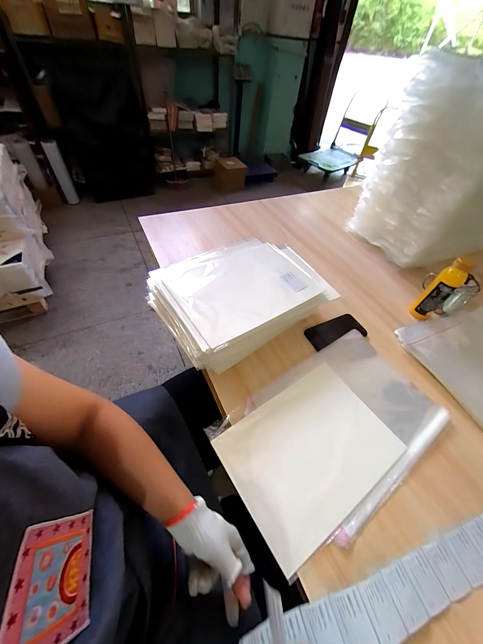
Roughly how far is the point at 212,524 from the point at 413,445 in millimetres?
371

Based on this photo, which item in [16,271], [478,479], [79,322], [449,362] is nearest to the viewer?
[478,479]

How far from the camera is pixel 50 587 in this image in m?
0.188

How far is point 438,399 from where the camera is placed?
0.522m

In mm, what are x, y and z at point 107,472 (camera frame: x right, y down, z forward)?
(-177, 199, 327)

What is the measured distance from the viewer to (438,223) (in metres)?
0.715

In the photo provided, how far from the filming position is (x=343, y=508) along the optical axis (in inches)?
15.35

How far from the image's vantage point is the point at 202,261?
0.570m

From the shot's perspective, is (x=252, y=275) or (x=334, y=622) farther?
(x=252, y=275)

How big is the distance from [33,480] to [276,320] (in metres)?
0.399

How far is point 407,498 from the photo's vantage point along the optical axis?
40.7 centimetres

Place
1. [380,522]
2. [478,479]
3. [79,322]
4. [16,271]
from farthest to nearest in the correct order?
1. [79,322]
2. [16,271]
3. [478,479]
4. [380,522]

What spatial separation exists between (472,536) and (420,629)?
0.502 ft

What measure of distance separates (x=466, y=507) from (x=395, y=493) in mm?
110

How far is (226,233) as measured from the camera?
0.817m

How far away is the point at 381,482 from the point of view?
41.5 centimetres

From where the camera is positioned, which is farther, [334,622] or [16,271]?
[16,271]

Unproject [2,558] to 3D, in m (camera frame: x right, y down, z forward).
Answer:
(-0.156, 0.154, 0.161)

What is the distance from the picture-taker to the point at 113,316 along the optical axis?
5.036 feet

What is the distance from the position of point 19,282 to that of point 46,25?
1.471m

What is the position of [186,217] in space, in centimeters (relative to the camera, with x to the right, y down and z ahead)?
(-19.0, -36.2, 85.9)

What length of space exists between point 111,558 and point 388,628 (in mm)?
346

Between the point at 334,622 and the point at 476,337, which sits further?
the point at 476,337
